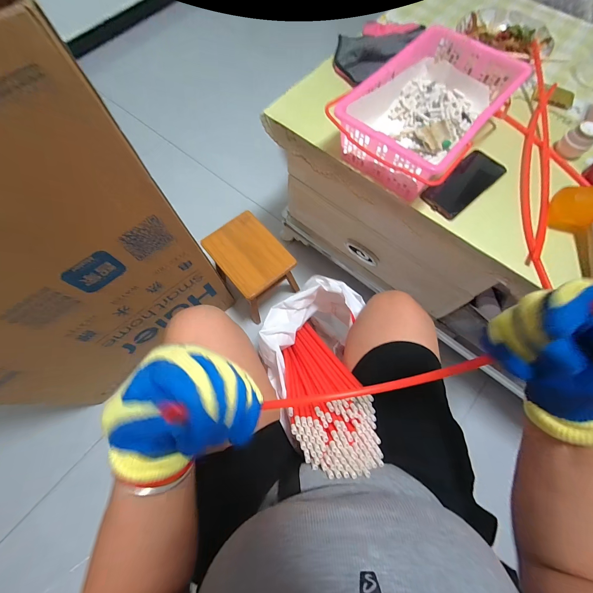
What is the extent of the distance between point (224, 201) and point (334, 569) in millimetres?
1102

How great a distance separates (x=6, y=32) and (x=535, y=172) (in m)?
0.761

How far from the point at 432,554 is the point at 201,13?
2.194m

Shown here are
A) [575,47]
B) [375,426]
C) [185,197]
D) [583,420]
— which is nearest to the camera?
[583,420]

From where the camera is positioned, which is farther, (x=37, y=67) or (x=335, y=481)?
(x=335, y=481)

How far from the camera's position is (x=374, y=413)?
0.442 m

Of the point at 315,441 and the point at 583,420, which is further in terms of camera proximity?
the point at 315,441

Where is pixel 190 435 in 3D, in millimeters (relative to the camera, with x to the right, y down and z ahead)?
(-66, 87, 171)

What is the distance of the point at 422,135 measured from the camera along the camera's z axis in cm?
53.0

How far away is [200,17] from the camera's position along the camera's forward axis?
1.471 m

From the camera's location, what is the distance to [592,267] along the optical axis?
0.442 meters

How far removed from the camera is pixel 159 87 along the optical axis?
152.8 centimetres

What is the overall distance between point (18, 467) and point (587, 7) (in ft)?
8.948

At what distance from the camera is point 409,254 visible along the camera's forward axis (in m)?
0.666

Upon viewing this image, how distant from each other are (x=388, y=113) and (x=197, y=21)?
157.8cm

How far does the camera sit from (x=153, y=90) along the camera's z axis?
1.525 meters

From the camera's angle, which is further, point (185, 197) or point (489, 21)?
point (185, 197)

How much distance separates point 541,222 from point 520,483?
42.7cm

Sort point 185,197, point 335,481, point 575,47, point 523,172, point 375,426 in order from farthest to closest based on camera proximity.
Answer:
point 185,197, point 575,47, point 523,172, point 375,426, point 335,481

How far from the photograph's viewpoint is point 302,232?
0.931 meters

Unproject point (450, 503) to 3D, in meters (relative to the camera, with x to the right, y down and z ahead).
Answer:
(0.210, 0.282, 0.374)

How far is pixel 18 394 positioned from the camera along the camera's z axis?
0.605 m

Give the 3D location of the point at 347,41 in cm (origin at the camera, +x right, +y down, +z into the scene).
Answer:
(11.9, -60.1, 64.6)
